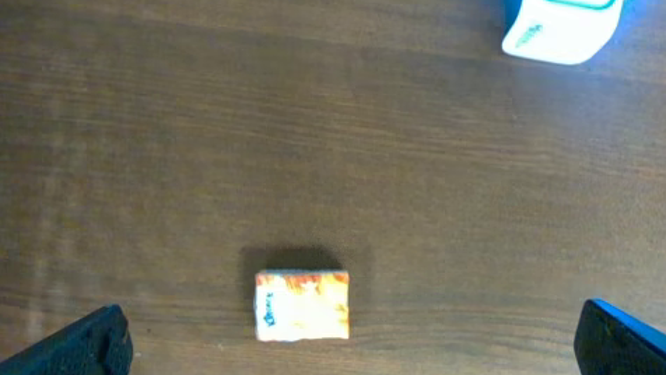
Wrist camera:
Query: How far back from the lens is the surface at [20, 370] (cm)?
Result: Roughly 7.3 centimeters
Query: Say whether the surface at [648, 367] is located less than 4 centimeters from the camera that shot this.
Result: No
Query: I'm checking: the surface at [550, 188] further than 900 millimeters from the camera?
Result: No
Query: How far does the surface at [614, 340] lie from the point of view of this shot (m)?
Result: Roughly 0.078 meters
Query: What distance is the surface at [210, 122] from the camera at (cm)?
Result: Roughly 41.7 centimeters
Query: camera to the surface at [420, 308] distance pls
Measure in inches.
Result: Roughly 15.7 inches
